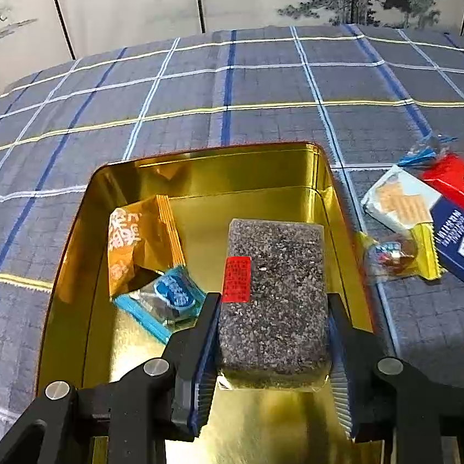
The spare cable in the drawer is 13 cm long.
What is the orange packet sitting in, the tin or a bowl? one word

Tin

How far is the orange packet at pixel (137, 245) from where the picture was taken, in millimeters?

205 mm

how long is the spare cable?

The spare cable is 13 cm long.

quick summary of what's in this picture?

A gripper is holding a speckled grey block with a red label over a shiny container with wrapped snacks in it, and more packets lie on a checked cloth to the right.

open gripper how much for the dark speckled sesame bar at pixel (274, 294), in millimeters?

34 mm

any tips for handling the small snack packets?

Grip them gently so the wrappers don't tear and the contents don't get crushed.

